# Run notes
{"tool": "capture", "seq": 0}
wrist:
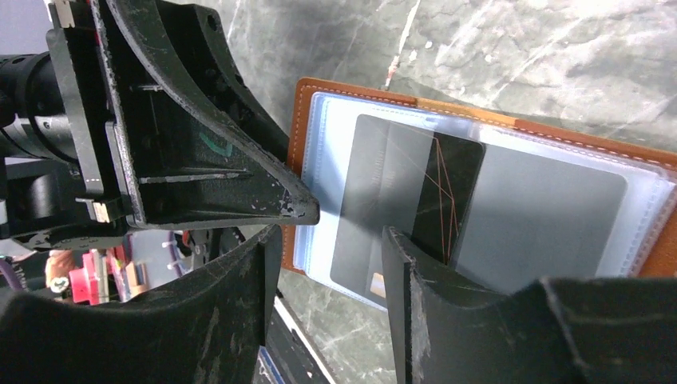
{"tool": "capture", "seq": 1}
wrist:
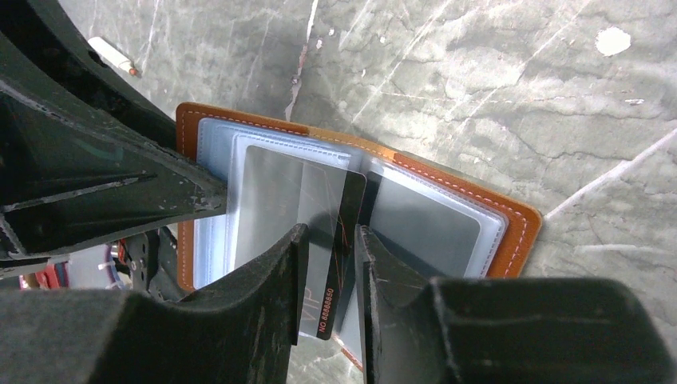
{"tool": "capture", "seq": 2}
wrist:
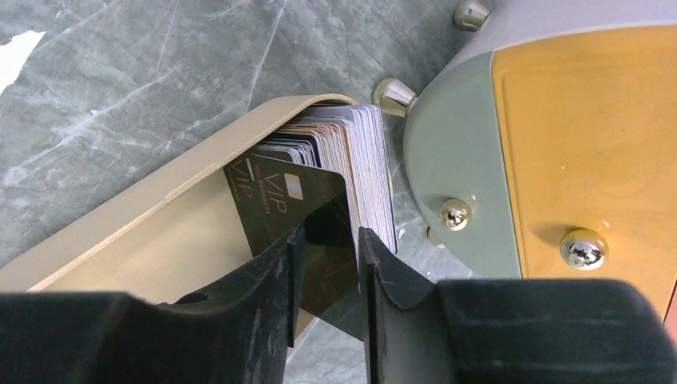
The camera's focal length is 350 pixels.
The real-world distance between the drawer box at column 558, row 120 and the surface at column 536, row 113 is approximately 1.0 centimeters.
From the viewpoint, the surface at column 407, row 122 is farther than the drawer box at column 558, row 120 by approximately 6.4 centimeters.
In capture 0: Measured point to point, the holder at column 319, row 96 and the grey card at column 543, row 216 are 10.3 centimeters apart.
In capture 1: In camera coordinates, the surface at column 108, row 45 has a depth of 34.4 centimeters.
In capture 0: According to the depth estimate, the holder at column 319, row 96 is 15.8 centimeters from the camera.
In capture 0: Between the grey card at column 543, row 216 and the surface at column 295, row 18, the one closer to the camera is the grey card at column 543, row 216.
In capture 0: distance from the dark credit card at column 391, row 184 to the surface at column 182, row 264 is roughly 40.2 centimeters
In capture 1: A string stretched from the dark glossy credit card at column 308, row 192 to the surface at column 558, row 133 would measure 9.3 centimeters.
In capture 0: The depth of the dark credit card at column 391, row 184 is 14.9 centimeters.
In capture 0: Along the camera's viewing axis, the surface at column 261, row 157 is 15.2 centimeters out.
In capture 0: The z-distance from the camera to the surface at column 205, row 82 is 17.8 centimeters.
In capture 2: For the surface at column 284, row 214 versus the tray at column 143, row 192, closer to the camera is the tray at column 143, row 192.
